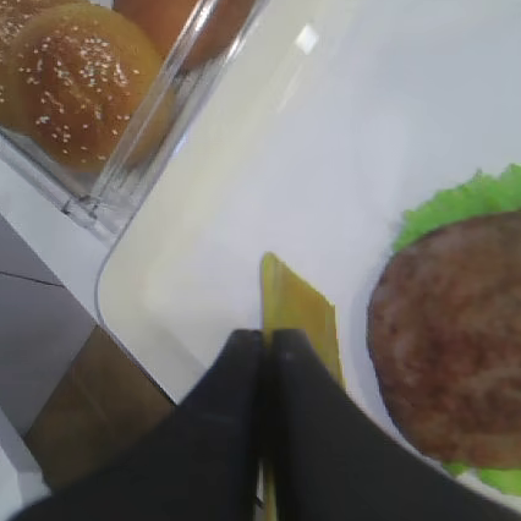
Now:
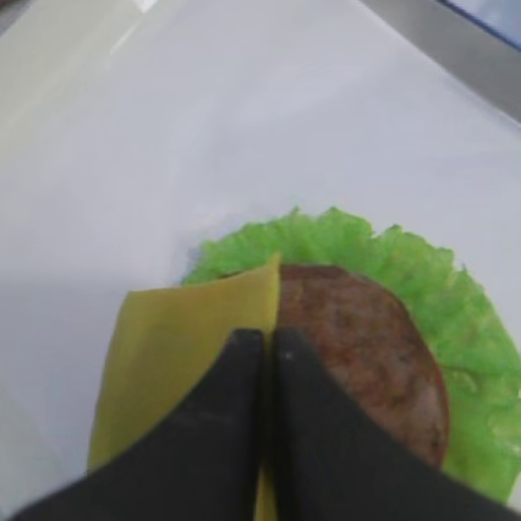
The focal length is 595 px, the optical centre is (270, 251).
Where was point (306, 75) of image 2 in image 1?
[468, 59]
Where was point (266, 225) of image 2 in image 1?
[454, 190]
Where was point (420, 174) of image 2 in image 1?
out of view
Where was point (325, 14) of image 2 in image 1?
[478, 3]
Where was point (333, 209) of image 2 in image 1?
[511, 166]
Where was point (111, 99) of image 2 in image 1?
[305, 115]
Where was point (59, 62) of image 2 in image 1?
[259, 95]
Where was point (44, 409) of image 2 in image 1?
hidden
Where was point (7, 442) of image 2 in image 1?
hidden
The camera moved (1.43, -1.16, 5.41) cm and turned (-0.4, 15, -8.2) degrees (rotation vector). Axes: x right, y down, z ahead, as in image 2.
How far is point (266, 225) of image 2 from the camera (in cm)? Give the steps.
Same point in image 1: (454, 190)
Lens distortion: small
Without the rotation = (454, 190) rotated by (0.4, -15, 8.2) degrees = (300, 203)
Disparity in x = 300 − 266 = 34 px
Pixels from centre = 300 − 270 = 30 px
Depth = (focal length × move right − pixels from centre × move ahead) / disparity = (595 × 1.43 − 30 × 5.41) / 34 = (850.85 − 162.3) / 34 = 688.55 / 34 = 20.3 cm
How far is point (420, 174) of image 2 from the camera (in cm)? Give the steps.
Same point in image 1: out of view, so can't triangulate
Depth by eye ≈ 21.9 cm
